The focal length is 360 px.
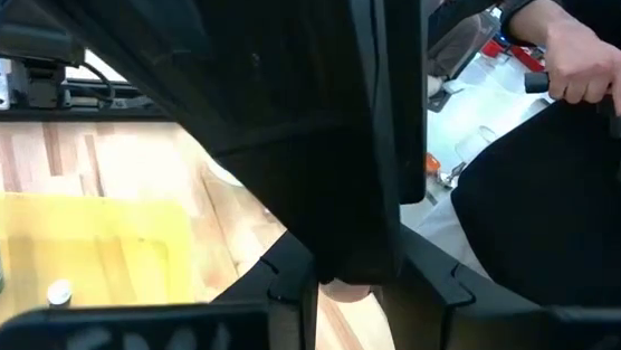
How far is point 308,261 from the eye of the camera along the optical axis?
0.252 ft

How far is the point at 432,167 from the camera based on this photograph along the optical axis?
257.9 centimetres

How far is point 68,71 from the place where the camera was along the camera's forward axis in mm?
547

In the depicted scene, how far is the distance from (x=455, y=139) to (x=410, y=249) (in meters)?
3.11

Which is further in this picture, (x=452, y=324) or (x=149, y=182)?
(x=149, y=182)

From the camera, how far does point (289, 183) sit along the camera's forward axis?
6.0 centimetres

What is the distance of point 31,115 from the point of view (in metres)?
0.47

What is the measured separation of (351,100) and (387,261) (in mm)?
43

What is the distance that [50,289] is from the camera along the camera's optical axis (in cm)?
33.3

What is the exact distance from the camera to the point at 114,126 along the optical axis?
1.758ft

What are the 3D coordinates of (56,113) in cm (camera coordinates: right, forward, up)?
(-34.0, 48.8, 8.2)

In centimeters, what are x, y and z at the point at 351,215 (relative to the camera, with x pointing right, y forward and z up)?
(0.8, 6.6, -0.7)

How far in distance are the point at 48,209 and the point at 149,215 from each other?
0.312 ft

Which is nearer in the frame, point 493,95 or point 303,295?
point 303,295

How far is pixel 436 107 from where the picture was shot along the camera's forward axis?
2618 millimetres

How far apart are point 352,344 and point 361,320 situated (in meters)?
0.04

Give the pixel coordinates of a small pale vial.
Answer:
[343,290]

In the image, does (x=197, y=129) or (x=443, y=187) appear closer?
(x=197, y=129)
